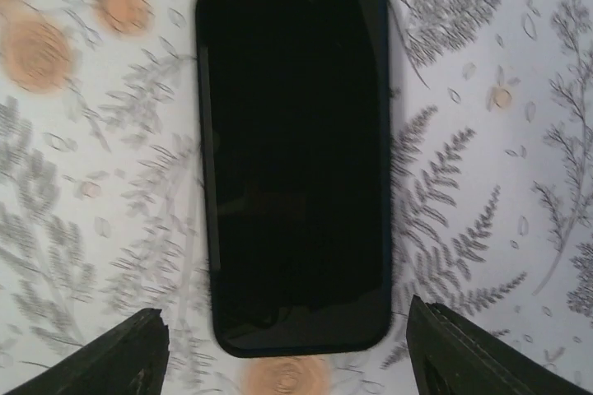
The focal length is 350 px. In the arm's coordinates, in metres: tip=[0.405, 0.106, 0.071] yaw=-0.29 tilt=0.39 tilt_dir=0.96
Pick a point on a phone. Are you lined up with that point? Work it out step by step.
Phone: at (294, 92)
Going straight down, the gripper lands at: (280, 274)
Gap right in the image ≈ 0.007 m
Gap up in the image ≈ 0.074 m
Image right, in the arm's axes = (cos(yaw), sin(yaw)) = (cos(-0.29), sin(-0.29)) = (0.958, -0.286)
Image up, in the arm's axes = (-sin(yaw), cos(yaw)) = (0.286, 0.958)
Move = gap right · image right + gap up · image up = 0.007 · (0.958, -0.286) + 0.074 · (0.286, 0.958) = (0.028, 0.069) m
New position = tip + move = (0.405, 0.106) + (0.028, 0.069) = (0.433, 0.175) m
Length of the move = √(0.028² + 0.069²) = 0.074 m
Lined up (within 0.02 m)? 0.074 ≥ 0.02, so no
